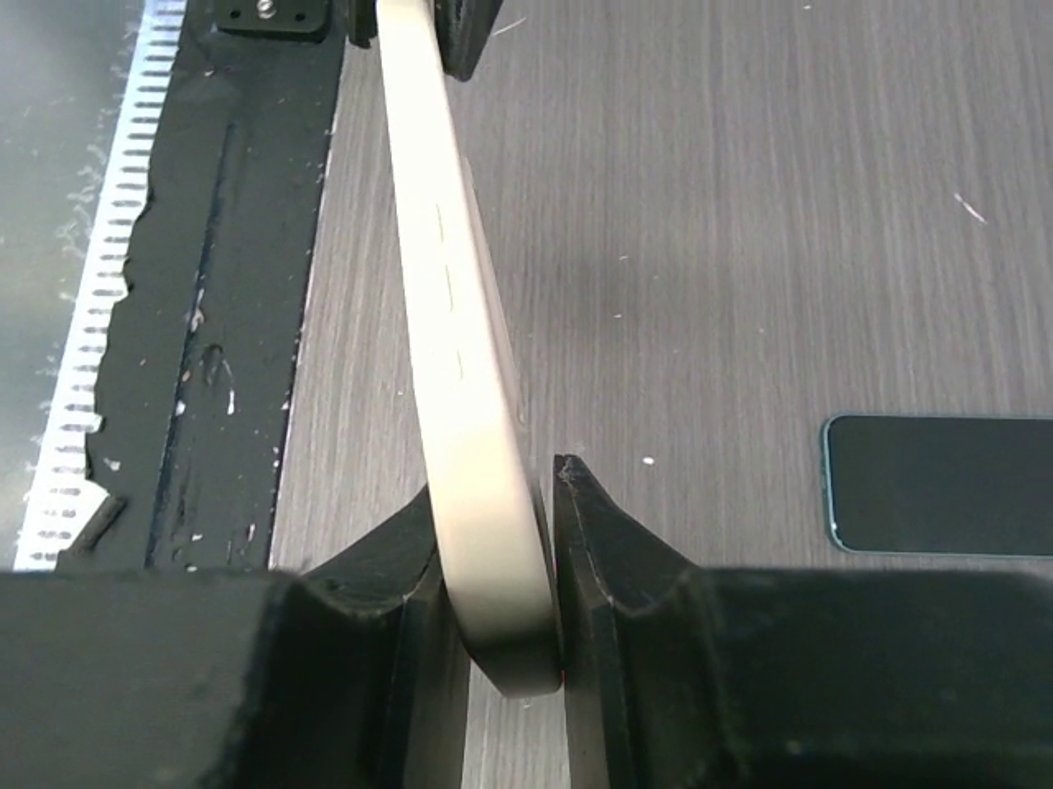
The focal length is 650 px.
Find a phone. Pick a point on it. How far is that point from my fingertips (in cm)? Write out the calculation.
Where the fingertips would meet: at (516, 471), depth ≈ 14.9 cm
Phone: at (915, 484), depth ≈ 32.3 cm
Forward = object depth - fingertip depth = 32.3 - 14.9 = 17.4 cm
Right of the fingertips ≈ 19.8 cm
Down from the fingertips ≈ 2.8 cm
Total distance = √(forward² + right² + down²) = √(17.4² + 19.8² + 2.8²) = 26.5 cm
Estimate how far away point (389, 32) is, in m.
0.133
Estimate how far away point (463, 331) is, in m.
0.089
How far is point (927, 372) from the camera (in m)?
0.342
